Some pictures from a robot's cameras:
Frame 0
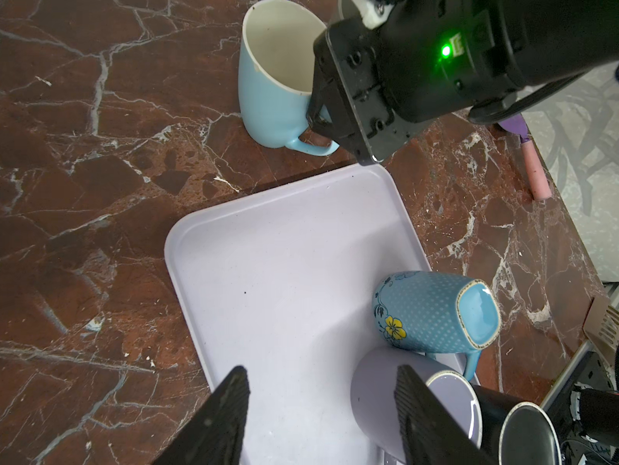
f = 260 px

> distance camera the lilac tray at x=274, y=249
10.8in
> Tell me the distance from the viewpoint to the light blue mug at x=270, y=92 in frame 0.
8.2in
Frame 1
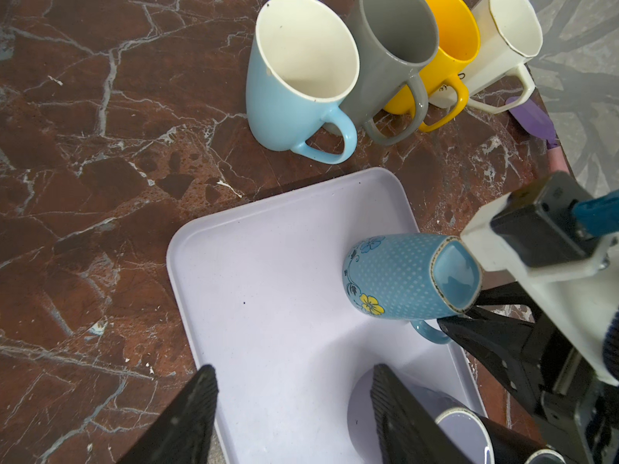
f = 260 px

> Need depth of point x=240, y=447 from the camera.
8.7in
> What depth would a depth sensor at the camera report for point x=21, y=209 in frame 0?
8.5in
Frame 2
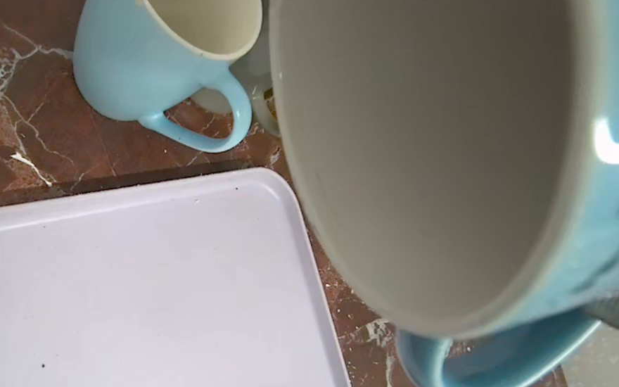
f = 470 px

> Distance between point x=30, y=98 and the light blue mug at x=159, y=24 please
4.2in
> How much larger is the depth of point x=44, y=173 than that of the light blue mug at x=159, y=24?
1.5in
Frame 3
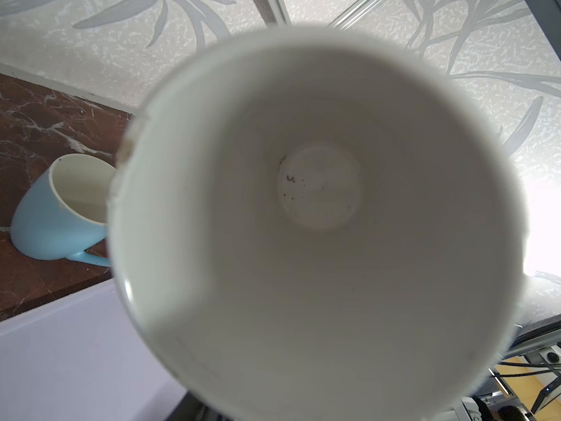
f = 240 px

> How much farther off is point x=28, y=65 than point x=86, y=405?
5.4in
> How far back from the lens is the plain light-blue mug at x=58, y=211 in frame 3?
8.9in
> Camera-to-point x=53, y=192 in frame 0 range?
8.9in
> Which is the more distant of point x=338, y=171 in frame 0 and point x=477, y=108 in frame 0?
point x=338, y=171 in frame 0
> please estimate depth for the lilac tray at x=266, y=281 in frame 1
10.0in
